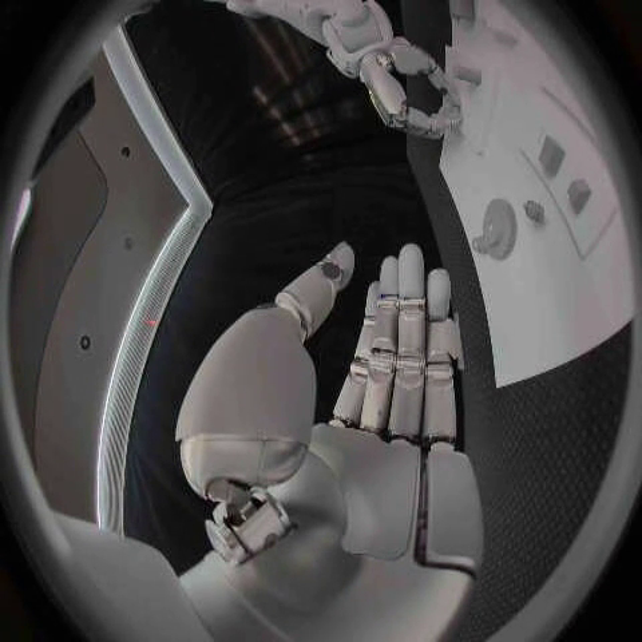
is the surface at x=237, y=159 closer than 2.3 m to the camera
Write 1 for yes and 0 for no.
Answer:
1
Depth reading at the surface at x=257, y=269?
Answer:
0.977 m
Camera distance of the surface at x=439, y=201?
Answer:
0.310 m
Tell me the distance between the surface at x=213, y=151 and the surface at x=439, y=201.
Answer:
1.522 m
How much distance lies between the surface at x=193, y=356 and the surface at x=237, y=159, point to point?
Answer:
1.140 m
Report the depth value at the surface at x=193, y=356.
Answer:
0.906 m
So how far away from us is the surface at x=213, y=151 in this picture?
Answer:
1.011 m
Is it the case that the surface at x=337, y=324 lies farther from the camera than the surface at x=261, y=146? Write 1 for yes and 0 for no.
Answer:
0
